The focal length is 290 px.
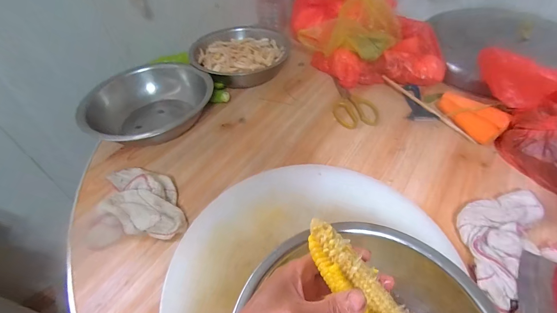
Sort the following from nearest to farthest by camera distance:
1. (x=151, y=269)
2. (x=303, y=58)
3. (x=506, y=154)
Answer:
(x=151, y=269) → (x=506, y=154) → (x=303, y=58)

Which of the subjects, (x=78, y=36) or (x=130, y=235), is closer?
(x=130, y=235)

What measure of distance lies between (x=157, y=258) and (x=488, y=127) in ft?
2.234

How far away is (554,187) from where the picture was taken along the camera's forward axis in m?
0.510

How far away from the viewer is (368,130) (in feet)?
2.157

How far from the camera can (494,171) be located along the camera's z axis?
0.555m

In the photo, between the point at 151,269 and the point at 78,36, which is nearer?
the point at 151,269

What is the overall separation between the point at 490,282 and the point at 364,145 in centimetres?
32.0

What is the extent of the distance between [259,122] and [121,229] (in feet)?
1.183

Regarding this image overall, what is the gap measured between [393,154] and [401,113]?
135mm

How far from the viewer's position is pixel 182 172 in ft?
1.977

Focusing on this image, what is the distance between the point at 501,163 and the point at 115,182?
0.764 m

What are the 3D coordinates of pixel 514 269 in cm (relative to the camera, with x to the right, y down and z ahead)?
(33.8, 16.1, 41.3)

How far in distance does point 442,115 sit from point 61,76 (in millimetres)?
1148

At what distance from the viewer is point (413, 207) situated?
0.471 m

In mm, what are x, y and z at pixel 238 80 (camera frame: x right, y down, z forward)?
(-108, -206, 786)

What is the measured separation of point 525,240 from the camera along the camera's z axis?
442mm

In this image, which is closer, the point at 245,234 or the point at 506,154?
the point at 245,234

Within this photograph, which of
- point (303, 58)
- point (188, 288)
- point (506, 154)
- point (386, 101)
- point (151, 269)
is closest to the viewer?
point (188, 288)

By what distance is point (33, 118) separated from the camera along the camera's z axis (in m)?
0.927

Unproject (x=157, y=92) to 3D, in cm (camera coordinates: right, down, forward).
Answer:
(-30.3, -16.2, 72.5)

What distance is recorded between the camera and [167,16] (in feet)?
2.914

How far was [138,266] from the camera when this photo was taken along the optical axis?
1.536 ft
